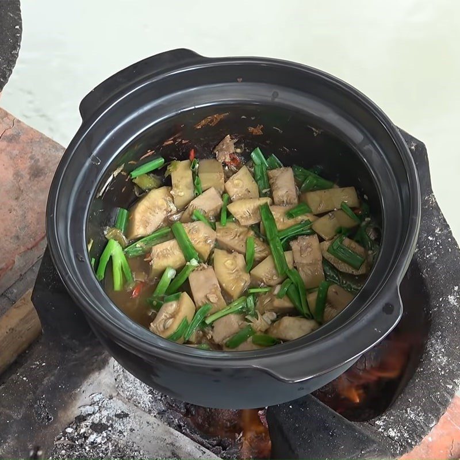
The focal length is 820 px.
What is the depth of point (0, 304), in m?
0.83
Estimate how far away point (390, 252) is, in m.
0.53
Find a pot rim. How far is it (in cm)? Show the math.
Position in the image: (259, 356)
Endpoints: (49, 238), (403, 273)
Size in the image = sqrt((403 - 49)**2 + (273 - 238)**2) = 356 px
Physical size ~ 21.5 cm
Distance = focal length * physical size / size in the image = 820 * 21.5 / 356 = 49.5 cm
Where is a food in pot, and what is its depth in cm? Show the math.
Position in the image: (236, 250)
Endpoints: (93, 262), (376, 244)
Size in the image = sqrt((376 - 93)**2 + (262 - 244)**2) = 284 px
Physical size ~ 21.6 cm
Distance = focal length * physical size / size in the image = 820 * 21.6 / 284 = 62.4 cm
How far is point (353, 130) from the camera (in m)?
0.59
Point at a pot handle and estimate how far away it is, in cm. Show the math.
Position in the image: (348, 346)
Endpoints: (286, 382), (402, 307)
Size in the image = sqrt((402 - 286)**2 + (382 - 307)**2) = 138 px
Physical size ~ 8.3 cm
Distance = focal length * physical size / size in the image = 820 * 8.3 / 138 = 49.3 cm
